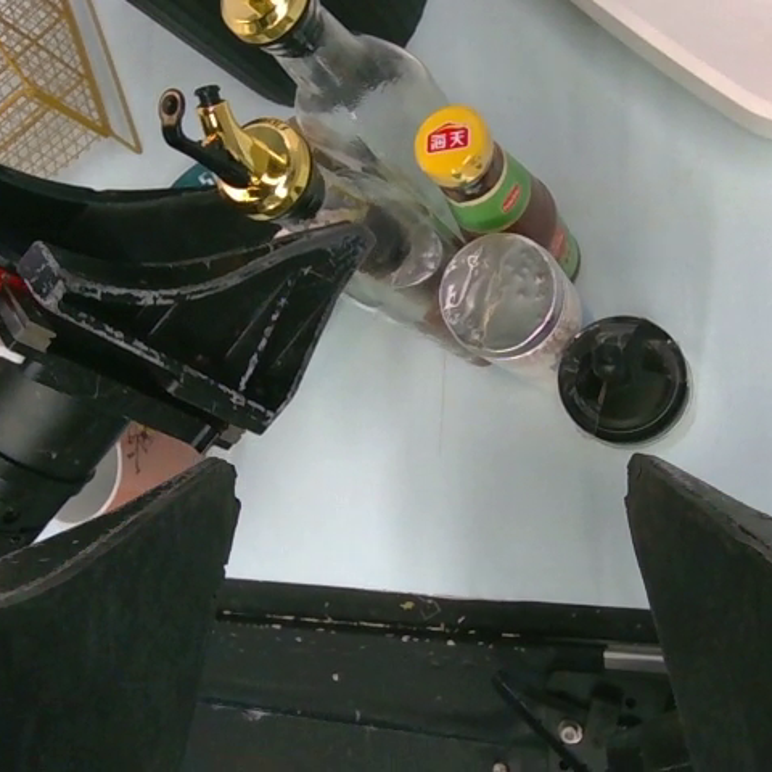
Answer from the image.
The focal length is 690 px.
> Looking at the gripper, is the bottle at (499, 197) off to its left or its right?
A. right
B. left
A
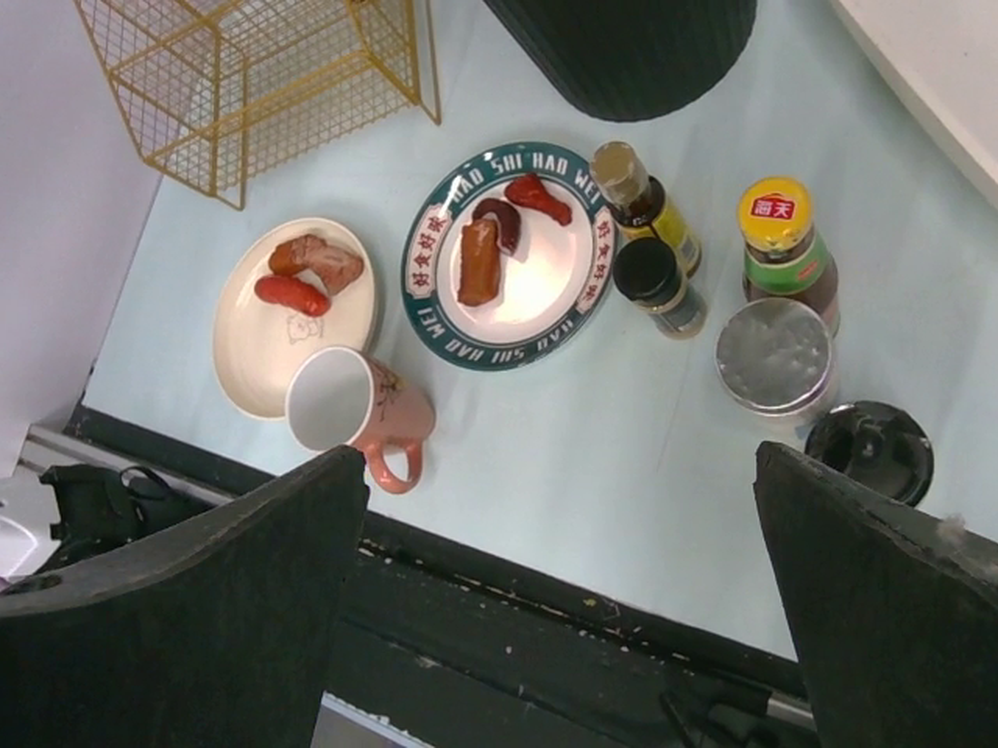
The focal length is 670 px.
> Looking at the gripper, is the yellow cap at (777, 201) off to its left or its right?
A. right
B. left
A
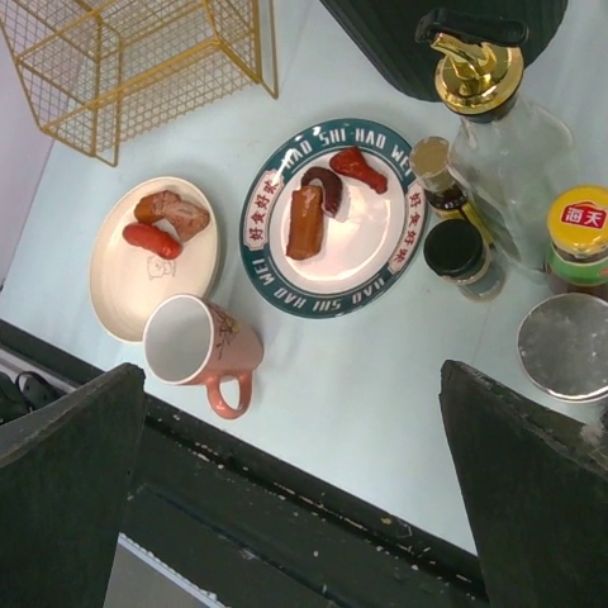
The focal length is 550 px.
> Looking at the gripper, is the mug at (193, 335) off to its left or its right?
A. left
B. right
A
